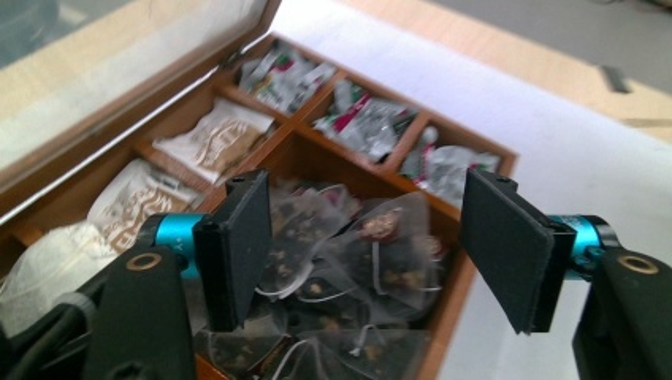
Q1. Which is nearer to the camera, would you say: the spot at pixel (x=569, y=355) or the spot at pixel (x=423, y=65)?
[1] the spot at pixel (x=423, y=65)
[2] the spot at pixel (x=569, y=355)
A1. [2]

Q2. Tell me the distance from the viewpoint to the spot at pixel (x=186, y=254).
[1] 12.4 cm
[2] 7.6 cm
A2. [2]

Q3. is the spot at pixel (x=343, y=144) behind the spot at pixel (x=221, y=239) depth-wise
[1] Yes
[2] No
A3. [1]

